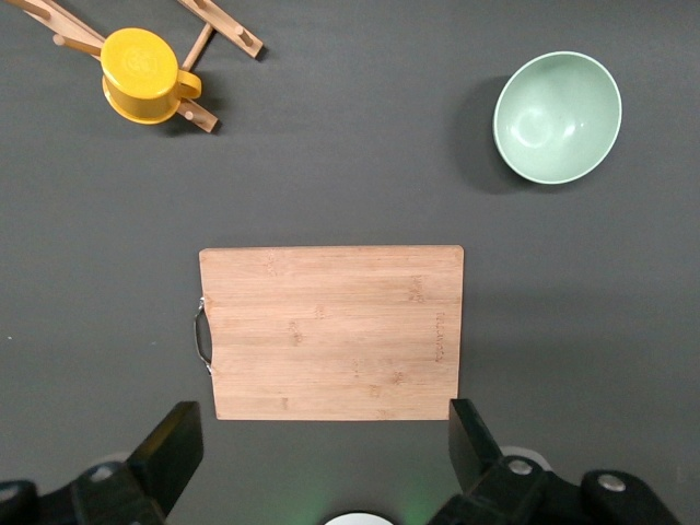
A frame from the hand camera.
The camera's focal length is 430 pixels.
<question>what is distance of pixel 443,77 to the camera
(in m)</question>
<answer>around 0.495 m</answer>
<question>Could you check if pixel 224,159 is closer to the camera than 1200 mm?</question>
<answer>yes</answer>
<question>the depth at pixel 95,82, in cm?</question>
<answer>around 50.6 cm</answer>
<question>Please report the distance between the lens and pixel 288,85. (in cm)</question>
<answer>around 50.2 cm</answer>
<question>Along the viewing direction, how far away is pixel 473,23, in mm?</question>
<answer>around 482 mm</answer>
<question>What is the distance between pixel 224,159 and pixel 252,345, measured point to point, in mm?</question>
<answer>around 242 mm</answer>
